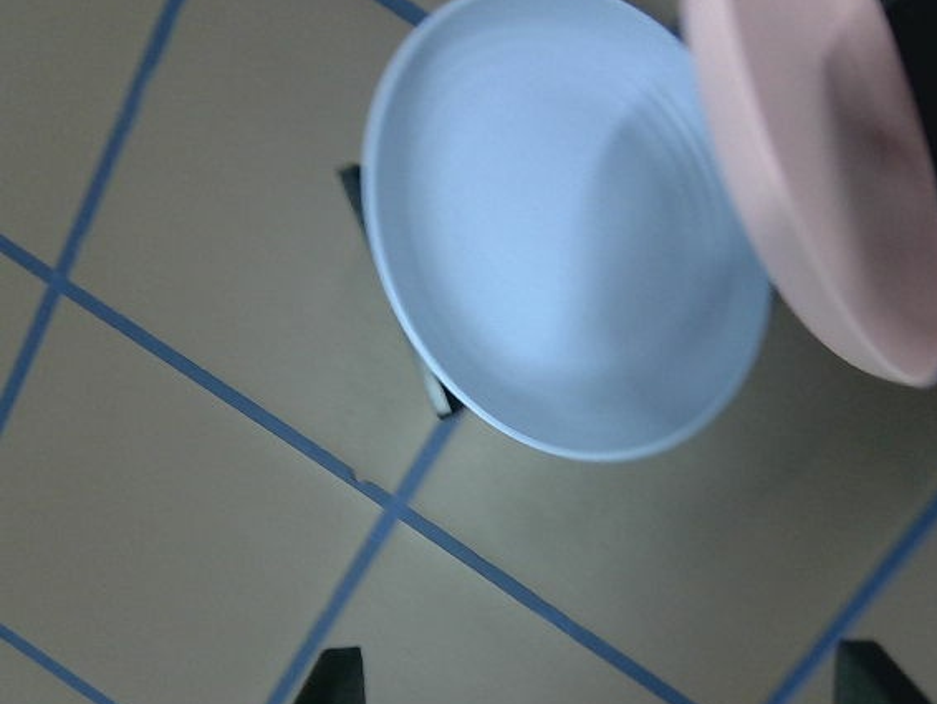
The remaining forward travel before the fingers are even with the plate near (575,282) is 23.3 cm.
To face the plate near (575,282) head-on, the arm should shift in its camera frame up.
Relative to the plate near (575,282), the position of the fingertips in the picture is lower.
